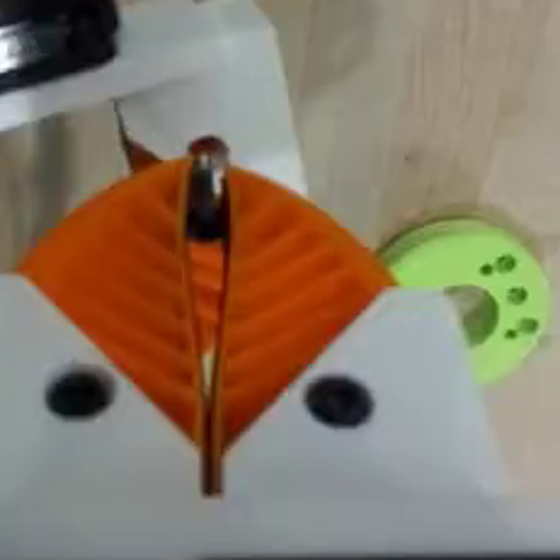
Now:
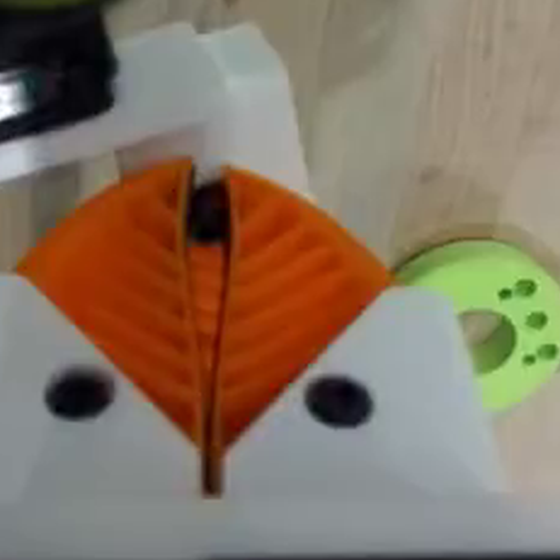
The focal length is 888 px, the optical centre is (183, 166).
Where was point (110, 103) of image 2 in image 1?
[112, 54]
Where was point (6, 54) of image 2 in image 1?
[17, 7]
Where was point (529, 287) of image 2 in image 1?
[509, 263]
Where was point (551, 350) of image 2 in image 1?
[531, 324]
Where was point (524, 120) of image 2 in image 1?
[501, 102]
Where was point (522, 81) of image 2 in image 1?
[497, 65]
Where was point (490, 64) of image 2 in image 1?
[467, 49]
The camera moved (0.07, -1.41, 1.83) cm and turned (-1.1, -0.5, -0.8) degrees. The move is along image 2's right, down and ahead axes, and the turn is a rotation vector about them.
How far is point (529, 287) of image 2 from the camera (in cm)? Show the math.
Same point in image 1: (509, 263)
Lens distortion: small
Corrected for the turn = (509, 263) rotated by (1.1, 0.5, 0.8) degrees = (516, 251)
Parallax in y = 251 - 287 = -36 px
Pixels from centre = 251 - 166 = 85 px
Depth = (focal length * move down - pixels from centre * move ahead) / parallax = (888 * (-1.41) - 85 * 1.83) / (-36) = (-1252.08 - 155.55) / (-36) = -1407.63 / (-36) = 39.1 cm
